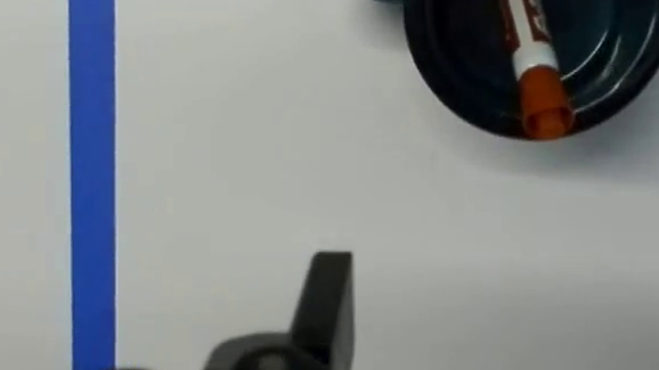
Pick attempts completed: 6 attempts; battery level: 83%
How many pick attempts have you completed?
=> You have completed 6 pick attempts.
Find the distance between point column 105, row 229 and the camera. Answer in a sentence.
=> From the lens, point column 105, row 229 is about 0.451 m away.
How far into the scene is point column 214, row 314, counting from the camera? Answer in a sentence.
=> The distance from the camera to point column 214, row 314 is 0.448 m.
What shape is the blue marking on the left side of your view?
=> It is a long, straight strip.
depth from camera for the red marker @ column 527, row 17
Answer in a sentence.
=> The distance between the lens and the red marker @ column 527, row 17 is 0.321 m.
Give me the direct distance from point column 34, row 241 to the red marker @ column 527, row 17. Reply in plain English.
=> Straight-line distance, point column 34, row 241 to the red marker @ column 527, row 17: 0.286 m.
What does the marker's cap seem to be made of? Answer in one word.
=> Plastic
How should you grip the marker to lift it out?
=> Gently, across its barrel
